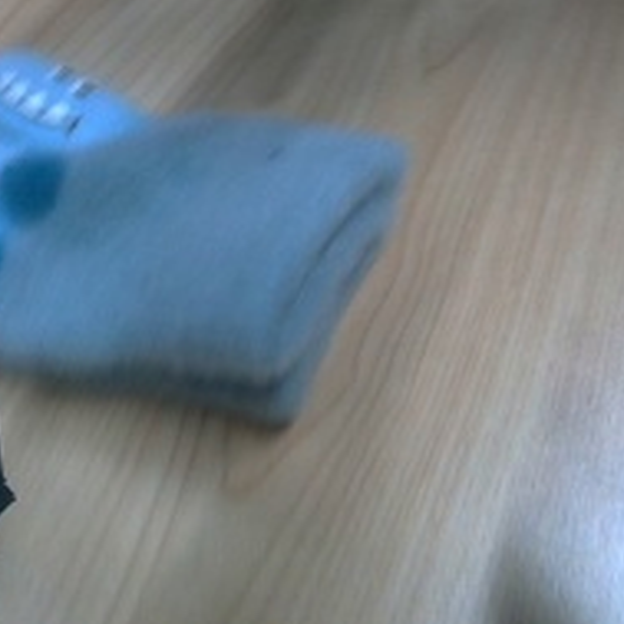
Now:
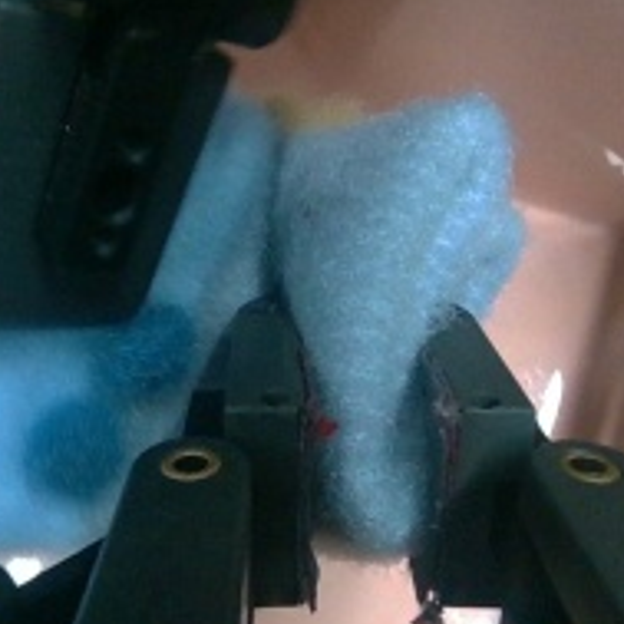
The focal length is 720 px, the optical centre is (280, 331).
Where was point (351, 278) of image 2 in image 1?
moved
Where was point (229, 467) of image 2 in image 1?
on the gripper
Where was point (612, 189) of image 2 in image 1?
out of view
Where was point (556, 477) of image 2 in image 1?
on the gripper
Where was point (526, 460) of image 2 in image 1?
on the gripper
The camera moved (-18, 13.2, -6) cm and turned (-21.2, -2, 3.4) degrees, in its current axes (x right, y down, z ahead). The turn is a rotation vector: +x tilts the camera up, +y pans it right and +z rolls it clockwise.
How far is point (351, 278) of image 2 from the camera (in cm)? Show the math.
Match in image 1: it moved, so can't triangulate
Estimated depth ≈ 9.1 cm
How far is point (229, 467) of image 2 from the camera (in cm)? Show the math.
Match in image 1: it moves with the camera, so can't triangulate
Estimated depth ≈ 6.7 cm
